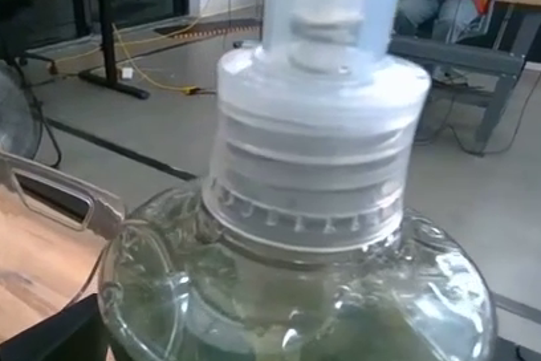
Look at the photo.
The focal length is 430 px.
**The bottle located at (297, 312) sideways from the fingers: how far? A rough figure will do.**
5 millimeters right

